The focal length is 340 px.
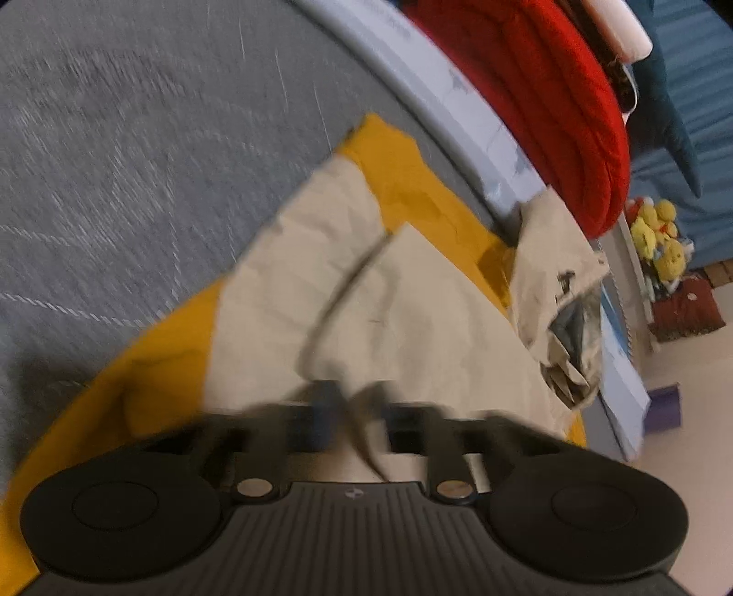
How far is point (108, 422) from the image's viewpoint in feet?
0.365

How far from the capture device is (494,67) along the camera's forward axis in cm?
44.3

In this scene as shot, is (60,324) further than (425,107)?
No

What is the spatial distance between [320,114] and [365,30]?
0.171m

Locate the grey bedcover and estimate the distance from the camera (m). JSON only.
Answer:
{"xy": [114, 160], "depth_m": 0.144}

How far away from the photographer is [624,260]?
3.401 ft

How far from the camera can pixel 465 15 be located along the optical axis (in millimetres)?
384

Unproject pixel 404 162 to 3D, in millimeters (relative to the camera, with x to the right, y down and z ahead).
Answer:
(36, -108, 246)

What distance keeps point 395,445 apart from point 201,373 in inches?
3.46

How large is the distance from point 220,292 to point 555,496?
0.508ft

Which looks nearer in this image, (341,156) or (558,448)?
(558,448)

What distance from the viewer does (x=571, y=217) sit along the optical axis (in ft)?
1.290

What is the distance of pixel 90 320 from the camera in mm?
124

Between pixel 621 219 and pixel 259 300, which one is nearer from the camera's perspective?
pixel 259 300

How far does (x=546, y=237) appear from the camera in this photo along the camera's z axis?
0.338 meters

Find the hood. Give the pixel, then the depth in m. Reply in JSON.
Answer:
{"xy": [555, 284], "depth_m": 0.328}

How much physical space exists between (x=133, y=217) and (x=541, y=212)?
40.1cm

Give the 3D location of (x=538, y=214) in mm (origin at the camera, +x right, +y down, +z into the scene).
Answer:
(211, -106, 358)

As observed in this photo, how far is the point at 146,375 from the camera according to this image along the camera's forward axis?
0.124m
